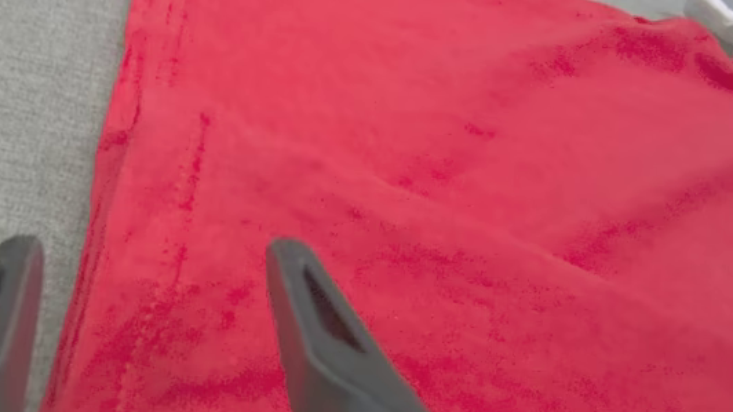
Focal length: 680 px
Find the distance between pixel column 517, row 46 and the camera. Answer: Looks like 26.8 cm.
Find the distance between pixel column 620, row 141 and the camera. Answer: Looks like 26.0 cm.
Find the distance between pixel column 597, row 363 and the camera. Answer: Looks like 17.8 cm.
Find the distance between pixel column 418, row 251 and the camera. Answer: Looks like 17.1 cm.
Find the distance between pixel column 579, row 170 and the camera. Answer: Looks like 23.9 cm.
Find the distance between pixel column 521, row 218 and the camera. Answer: Looks like 21.2 cm.
